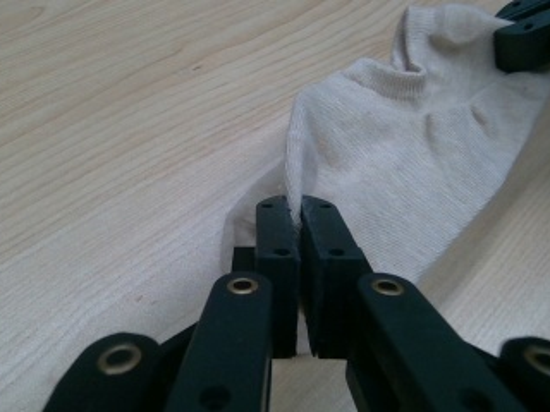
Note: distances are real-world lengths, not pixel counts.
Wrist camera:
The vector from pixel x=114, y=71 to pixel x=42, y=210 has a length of 3.9 in.
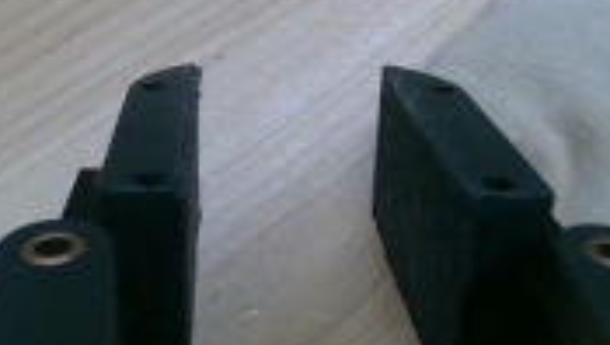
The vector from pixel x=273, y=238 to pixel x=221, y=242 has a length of 0.4 in.
